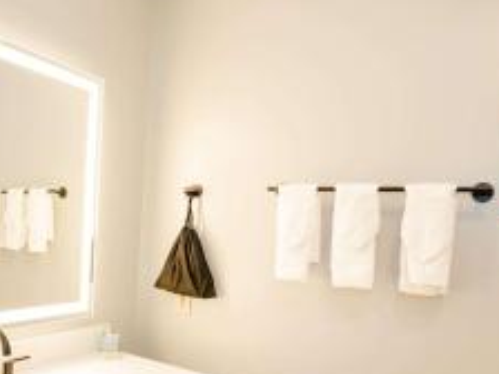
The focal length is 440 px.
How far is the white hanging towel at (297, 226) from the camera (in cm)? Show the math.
Edges: (299, 183), (296, 281)
True size ≈ 35.6 cm
Apparent size = √((299 − 296)² + (281 − 183)²) = 98 px
Distance from the camera = focal length × true size ÷ apparent size = 440 × 35.6 ÷ 98 = 159.8 cm
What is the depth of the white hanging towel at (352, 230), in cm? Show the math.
Edges: (357, 183), (352, 289)
True size ≈ 35.9 cm
Apparent size = √((357 − 352)² + (289 − 183)²) = 106 px
Distance from the camera = focal length × true size ÷ apparent size = 440 × 35.9 ÷ 106 = 149.0 cm
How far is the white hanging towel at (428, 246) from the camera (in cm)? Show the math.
Edges: (431, 183), (423, 295)
True size ≈ 35.0 cm
Apparent size = √((431 − 423)² + (295 − 183)²) = 112 px
Distance from the camera = focal length × true size ÷ apparent size = 440 × 35.0 ÷ 112 = 137.5 cm
